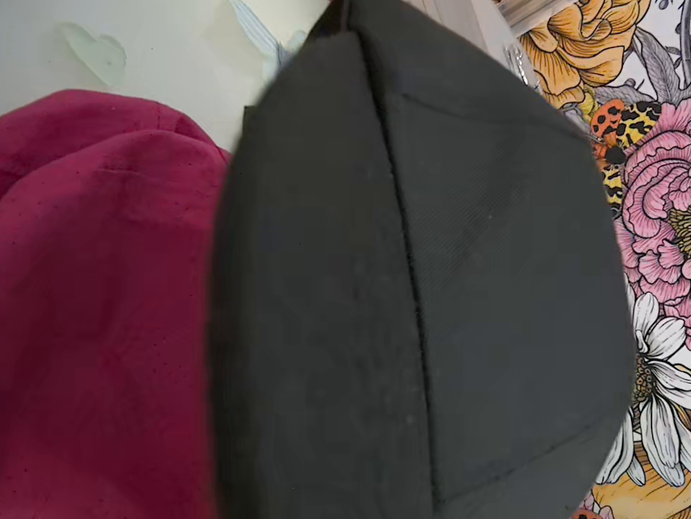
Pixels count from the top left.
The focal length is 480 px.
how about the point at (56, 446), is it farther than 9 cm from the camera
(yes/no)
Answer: Yes.
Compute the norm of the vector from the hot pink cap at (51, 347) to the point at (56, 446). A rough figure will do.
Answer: Just about 3 cm.
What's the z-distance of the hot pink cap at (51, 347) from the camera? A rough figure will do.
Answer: Close to 18 cm.
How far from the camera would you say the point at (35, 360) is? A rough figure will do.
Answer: The depth is 18 cm.
